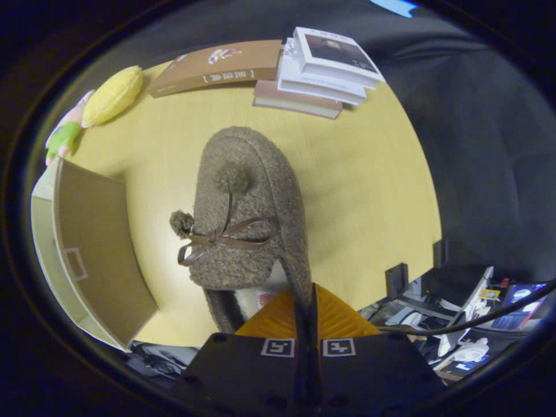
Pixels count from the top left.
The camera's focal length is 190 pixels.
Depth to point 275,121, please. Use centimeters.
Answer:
31.4 cm from the camera.
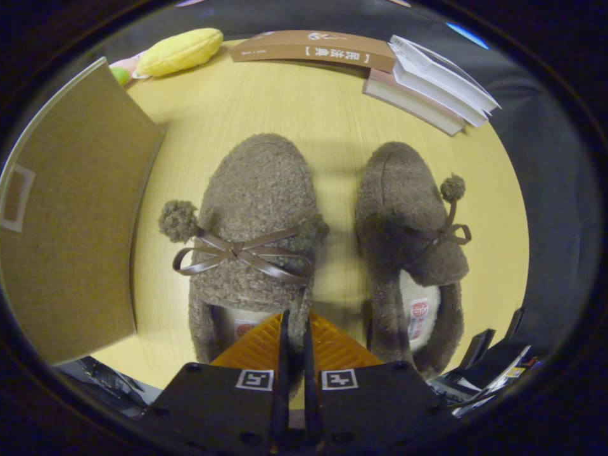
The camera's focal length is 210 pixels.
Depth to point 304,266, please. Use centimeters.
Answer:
12.2 cm from the camera.
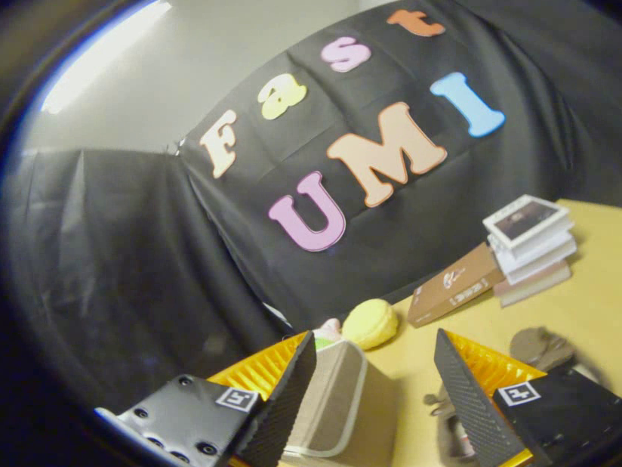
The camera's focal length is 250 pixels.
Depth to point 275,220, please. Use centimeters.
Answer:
112.9 cm from the camera.
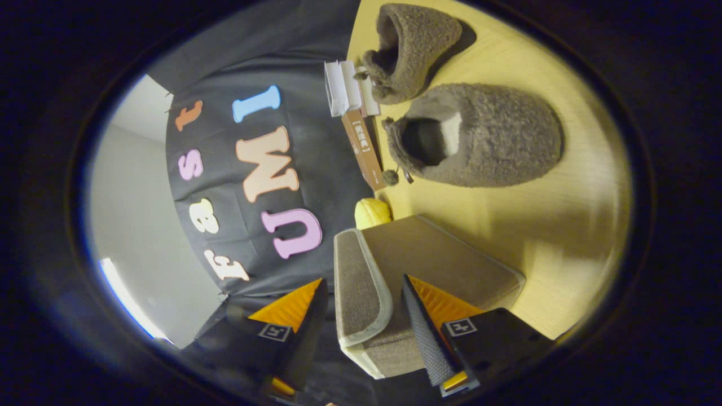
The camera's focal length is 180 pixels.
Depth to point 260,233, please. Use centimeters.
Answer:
95.9 cm from the camera.
